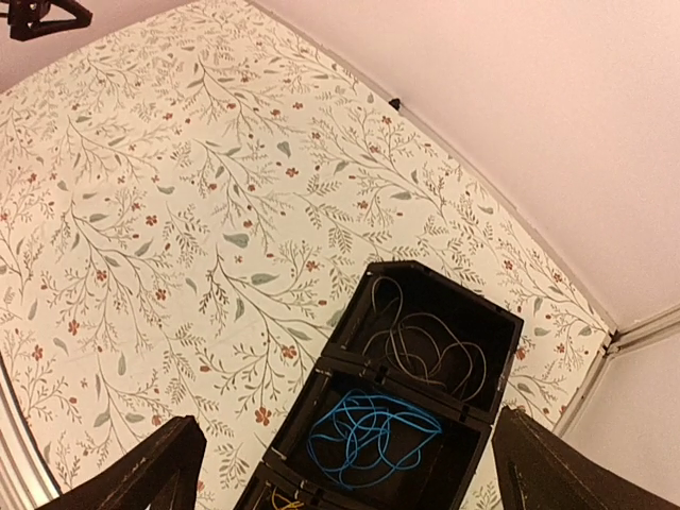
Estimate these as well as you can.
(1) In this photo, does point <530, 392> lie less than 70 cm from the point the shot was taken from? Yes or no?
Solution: Yes
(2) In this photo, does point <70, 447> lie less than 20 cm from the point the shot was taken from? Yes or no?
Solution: No
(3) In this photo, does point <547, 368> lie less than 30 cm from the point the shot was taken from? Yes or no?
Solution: No
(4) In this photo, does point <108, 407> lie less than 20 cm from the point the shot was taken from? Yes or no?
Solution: No
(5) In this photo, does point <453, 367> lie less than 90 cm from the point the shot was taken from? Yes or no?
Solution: Yes
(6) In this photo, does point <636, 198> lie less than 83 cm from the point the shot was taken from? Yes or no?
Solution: Yes
